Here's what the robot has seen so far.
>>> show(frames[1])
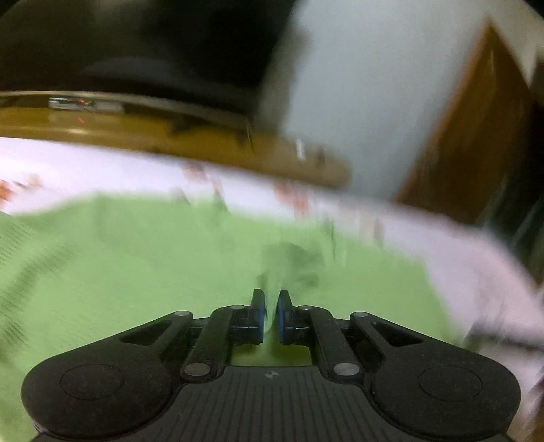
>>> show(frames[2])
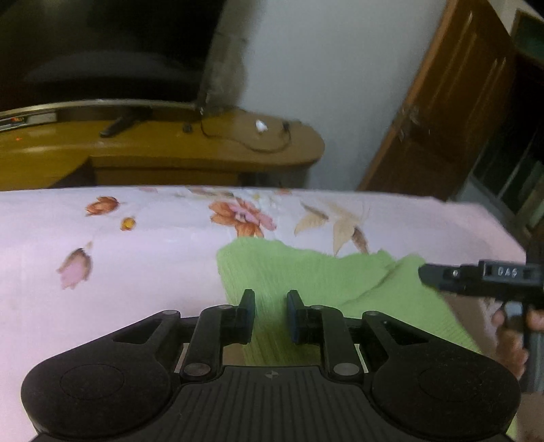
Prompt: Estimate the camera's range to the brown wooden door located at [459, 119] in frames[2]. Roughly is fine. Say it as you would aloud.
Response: One hundred nine centimetres

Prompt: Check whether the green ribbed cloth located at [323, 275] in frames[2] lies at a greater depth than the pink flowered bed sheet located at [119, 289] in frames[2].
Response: Yep

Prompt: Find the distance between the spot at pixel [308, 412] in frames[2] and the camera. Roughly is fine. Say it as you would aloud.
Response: Five centimetres

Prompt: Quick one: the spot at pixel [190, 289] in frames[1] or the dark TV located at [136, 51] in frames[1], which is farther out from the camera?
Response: The dark TV located at [136, 51] in frames[1]

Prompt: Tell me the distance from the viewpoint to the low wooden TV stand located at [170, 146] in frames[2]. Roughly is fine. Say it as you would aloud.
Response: Fifty-two centimetres

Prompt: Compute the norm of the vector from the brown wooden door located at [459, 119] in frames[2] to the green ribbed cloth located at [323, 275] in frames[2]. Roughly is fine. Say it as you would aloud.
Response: One hundred fifty-five centimetres

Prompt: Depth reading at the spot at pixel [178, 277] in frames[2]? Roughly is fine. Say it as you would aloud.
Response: Eighteen centimetres

